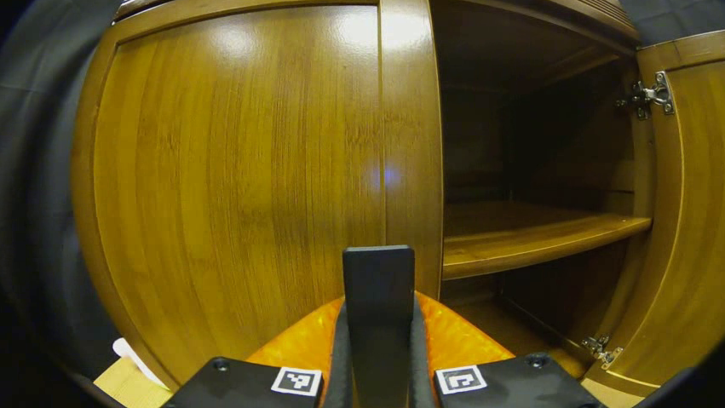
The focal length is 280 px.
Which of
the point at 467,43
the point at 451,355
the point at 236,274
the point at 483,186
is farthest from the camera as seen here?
the point at 483,186

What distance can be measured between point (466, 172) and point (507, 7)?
40.7 centimetres

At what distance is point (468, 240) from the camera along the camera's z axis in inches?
9.06

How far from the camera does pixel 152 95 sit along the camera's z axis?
124mm

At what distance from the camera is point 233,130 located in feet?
0.436

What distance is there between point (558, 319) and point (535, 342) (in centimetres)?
6.2

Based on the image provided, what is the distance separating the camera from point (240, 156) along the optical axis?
0.444 ft

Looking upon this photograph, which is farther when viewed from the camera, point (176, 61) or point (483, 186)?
point (483, 186)

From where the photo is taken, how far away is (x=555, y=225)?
0.245 m

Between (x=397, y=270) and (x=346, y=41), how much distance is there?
0.140 m

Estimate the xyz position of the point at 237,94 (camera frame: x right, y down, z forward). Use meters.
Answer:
(-0.071, -0.067, 0.129)

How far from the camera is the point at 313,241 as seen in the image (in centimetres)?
14.5

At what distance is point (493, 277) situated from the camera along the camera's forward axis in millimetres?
564

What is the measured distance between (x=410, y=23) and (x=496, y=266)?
0.623 feet

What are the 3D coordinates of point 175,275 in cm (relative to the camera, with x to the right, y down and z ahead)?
(-12.2, 5.7, 14.3)

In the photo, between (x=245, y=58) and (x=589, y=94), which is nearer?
(x=245, y=58)

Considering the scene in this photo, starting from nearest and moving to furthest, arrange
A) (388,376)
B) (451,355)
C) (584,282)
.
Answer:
(451,355) → (388,376) → (584,282)

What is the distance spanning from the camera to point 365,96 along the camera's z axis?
0.135 m

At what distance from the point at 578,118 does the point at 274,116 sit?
406 mm

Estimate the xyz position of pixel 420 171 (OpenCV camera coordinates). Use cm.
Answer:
(3.1, -1.9, 14.2)

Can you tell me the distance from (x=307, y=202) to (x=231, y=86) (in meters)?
0.087

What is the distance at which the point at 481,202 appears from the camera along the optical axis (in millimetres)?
524

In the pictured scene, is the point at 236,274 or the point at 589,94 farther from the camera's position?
the point at 589,94
